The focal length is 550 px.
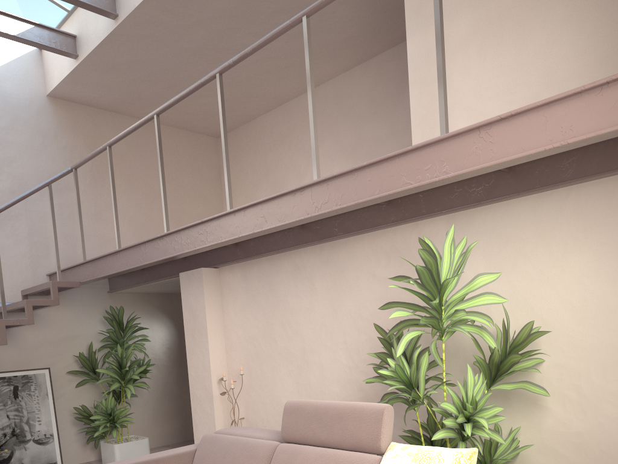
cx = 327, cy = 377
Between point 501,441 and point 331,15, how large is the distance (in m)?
4.35

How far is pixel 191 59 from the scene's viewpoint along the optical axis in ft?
18.6

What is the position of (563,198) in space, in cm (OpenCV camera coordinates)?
(127, -97, 295)

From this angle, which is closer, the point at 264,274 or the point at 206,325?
the point at 264,274

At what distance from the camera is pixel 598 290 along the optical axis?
2881 millimetres

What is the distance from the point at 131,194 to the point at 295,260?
366 centimetres

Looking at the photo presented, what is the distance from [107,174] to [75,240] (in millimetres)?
962

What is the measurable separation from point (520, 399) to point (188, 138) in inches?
249

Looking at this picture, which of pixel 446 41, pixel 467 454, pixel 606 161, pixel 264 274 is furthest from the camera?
pixel 264 274

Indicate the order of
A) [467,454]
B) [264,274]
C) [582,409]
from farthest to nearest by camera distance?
[264,274] → [582,409] → [467,454]

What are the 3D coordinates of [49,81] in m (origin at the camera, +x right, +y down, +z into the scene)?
(-3.13, -3.33, 6.15)

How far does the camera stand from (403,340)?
2.86 metres

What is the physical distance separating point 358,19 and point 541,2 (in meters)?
2.65

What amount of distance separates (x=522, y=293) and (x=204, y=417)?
10.7 ft

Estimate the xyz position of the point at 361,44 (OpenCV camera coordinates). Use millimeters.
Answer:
(351, -3420, 5608)

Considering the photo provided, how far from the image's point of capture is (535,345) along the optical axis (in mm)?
3149

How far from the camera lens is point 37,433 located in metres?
6.06

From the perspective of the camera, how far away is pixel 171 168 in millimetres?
7391

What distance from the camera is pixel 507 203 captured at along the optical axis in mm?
3171

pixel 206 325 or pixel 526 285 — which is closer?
pixel 526 285

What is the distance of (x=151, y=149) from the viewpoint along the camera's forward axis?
7172mm

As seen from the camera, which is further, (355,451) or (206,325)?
(206,325)

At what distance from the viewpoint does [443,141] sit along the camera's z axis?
2633mm
